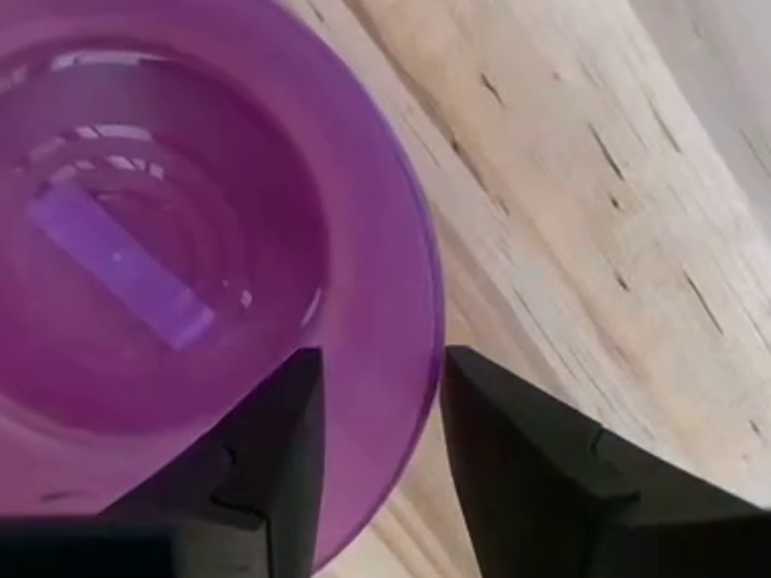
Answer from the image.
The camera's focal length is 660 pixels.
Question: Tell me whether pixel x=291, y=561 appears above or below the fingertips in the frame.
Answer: Below.

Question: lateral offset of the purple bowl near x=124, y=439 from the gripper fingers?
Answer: 5.9 centimeters left.

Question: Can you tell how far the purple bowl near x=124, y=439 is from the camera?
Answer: 15.8 centimeters.

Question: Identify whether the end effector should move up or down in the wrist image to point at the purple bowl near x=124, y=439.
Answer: Down.

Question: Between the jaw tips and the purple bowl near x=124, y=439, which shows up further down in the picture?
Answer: The purple bowl near x=124, y=439.

